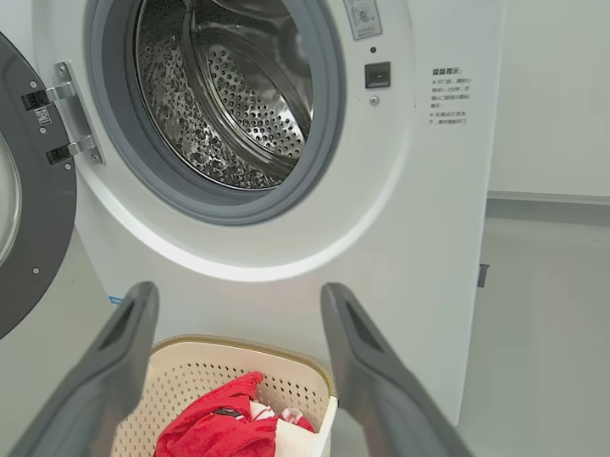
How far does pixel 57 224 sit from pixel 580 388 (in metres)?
0.80

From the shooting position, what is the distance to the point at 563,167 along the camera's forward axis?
0.99 meters

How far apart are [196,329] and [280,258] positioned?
228mm

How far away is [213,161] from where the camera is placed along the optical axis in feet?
1.92

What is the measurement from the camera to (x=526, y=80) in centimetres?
94.1

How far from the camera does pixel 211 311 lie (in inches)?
24.92

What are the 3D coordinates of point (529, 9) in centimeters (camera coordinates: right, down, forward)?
(40.3, -39.7, 88.7)

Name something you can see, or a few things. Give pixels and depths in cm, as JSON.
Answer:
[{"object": "basket", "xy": [188, 366], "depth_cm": 60.5}]

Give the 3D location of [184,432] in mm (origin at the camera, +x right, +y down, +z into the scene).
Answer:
(-160, 275, 504)

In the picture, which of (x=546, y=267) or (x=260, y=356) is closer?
(x=260, y=356)

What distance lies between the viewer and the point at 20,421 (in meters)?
0.65

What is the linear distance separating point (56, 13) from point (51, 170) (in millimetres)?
188

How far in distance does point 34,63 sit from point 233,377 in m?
0.51

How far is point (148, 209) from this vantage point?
595 millimetres

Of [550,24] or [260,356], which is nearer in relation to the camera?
[260,356]

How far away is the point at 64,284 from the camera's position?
42.83 inches

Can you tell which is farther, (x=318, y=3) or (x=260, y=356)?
(x=260, y=356)

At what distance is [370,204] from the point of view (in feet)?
1.58
